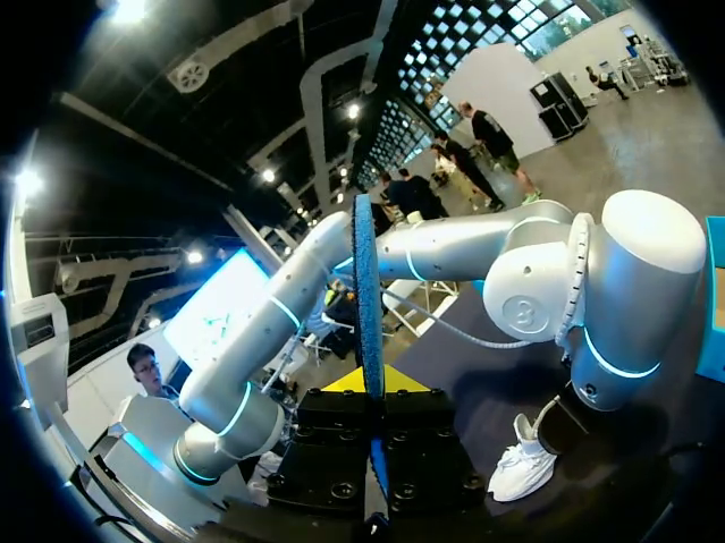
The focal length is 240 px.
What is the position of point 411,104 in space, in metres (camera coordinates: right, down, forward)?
(1.307, -4.794, 5.527)

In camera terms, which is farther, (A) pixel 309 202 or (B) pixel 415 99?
(A) pixel 309 202

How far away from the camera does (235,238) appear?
230.53 inches

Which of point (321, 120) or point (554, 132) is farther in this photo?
point (321, 120)

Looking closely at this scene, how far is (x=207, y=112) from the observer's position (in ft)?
9.68

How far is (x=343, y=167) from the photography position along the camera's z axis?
22.733ft

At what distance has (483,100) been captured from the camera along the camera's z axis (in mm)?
3958

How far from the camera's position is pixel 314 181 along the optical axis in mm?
6851

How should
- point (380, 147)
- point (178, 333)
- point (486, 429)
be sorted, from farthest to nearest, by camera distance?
point (380, 147)
point (178, 333)
point (486, 429)

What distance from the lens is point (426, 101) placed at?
5.21 metres

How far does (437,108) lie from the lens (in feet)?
17.06

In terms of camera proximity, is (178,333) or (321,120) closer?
(178,333)

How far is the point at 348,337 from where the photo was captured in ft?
10.99

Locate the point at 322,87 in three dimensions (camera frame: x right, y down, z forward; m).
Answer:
(-1.003, -4.302, 4.327)

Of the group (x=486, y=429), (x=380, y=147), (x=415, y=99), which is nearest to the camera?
(x=486, y=429)

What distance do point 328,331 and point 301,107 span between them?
16.340ft

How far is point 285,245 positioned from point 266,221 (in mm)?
917

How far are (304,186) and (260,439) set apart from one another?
7282 millimetres

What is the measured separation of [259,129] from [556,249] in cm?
578.8

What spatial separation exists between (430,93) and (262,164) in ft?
15.84

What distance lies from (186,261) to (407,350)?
632.1 centimetres

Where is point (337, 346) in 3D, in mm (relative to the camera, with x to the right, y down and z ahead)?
(-385, 1125, 3472)

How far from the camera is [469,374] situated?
0.61 meters
